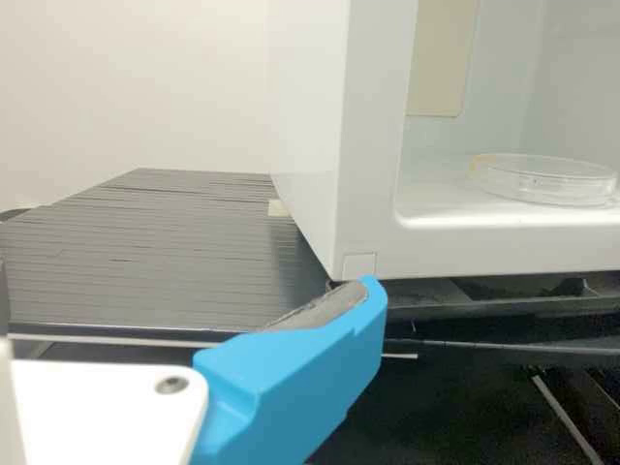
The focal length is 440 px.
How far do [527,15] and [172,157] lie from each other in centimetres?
79.7

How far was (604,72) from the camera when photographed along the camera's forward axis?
412mm

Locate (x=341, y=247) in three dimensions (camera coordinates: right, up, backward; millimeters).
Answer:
(17, -8, -234)

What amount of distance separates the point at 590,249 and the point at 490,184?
0.08m

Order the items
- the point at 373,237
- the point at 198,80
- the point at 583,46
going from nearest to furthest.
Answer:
the point at 373,237 → the point at 583,46 → the point at 198,80

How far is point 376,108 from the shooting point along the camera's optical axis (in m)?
0.21

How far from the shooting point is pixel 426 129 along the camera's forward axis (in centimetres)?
49.5

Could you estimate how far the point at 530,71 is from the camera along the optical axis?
487 millimetres

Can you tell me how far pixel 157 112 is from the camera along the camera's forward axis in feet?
3.30

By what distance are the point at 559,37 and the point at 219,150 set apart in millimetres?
743

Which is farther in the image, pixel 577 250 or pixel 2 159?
pixel 2 159

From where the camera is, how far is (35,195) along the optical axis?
1.07 m

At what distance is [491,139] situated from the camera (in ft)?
1.67

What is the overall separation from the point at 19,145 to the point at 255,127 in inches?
22.12

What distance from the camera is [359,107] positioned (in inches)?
8.33

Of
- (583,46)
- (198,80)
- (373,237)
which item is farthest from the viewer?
(198,80)

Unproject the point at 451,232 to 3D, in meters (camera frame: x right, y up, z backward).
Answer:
(0.079, -0.001, -0.242)

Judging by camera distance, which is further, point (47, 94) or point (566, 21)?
point (47, 94)

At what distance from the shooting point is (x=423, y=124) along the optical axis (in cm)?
49.2

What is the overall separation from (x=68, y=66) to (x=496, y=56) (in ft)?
3.00

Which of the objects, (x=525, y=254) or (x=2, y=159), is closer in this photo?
(x=525, y=254)

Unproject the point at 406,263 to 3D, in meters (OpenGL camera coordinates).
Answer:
(0.054, -0.017, -0.243)

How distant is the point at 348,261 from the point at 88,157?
990 mm
